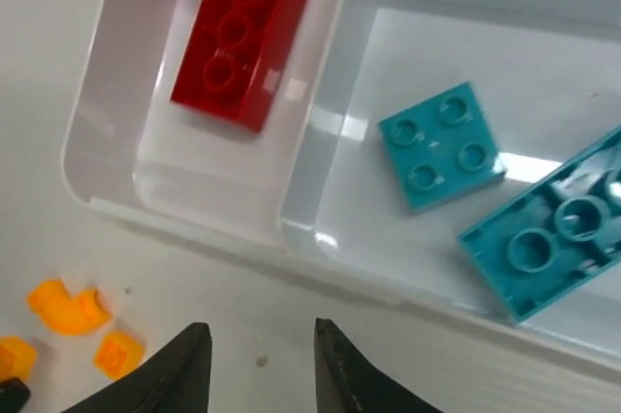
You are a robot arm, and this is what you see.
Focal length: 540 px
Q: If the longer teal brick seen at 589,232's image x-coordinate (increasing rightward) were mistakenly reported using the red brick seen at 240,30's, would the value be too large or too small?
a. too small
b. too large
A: a
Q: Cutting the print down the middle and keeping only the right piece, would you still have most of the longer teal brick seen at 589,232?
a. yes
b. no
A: a
